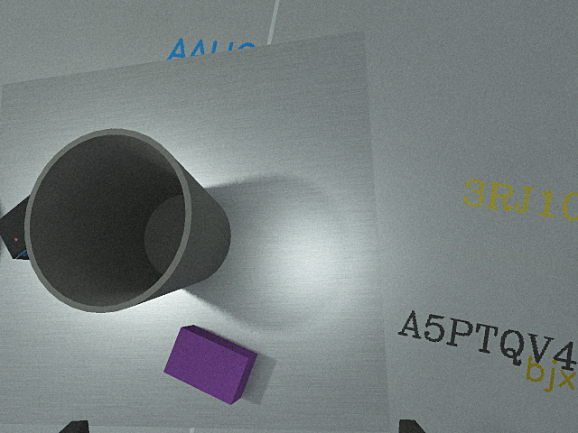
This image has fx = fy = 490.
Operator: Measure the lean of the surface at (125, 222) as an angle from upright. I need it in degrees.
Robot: 9
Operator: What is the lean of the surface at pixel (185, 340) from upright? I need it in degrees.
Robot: 90
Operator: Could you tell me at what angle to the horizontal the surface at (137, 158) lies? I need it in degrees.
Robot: 81
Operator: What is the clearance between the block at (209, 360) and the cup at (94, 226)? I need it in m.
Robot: 0.023
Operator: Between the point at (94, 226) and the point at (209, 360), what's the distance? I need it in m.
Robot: 0.102
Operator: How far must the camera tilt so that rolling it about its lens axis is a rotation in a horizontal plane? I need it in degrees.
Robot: 15
